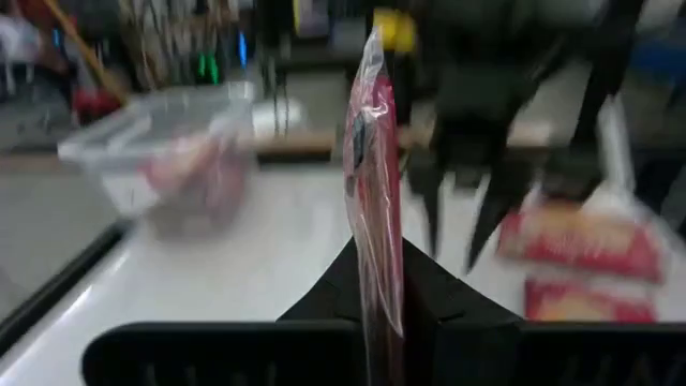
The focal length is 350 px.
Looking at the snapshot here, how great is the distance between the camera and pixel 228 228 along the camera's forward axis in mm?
500

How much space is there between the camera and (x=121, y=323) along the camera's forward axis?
369mm

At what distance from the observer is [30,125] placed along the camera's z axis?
3.95 metres

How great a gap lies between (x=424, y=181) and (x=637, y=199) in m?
0.41

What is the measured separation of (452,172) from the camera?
0.28 metres

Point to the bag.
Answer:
(373,193)

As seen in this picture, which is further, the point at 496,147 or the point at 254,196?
the point at 254,196

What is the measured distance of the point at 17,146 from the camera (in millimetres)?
3500

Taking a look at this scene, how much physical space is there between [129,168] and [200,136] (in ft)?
0.31

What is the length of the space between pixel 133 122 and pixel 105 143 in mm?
70

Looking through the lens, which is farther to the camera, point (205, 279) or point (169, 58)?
point (169, 58)

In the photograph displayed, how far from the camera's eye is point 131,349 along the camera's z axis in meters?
0.04

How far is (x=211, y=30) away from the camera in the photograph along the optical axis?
13.606 ft

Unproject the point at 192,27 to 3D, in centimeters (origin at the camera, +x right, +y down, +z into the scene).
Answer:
(-182.6, -201.7, 409.7)

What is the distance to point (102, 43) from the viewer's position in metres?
3.81

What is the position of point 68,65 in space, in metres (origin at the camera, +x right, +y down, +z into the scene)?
(-3.212, -1.513, 3.969)

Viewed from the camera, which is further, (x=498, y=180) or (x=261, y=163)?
(x=261, y=163)

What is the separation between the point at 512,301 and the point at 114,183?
18.90 inches
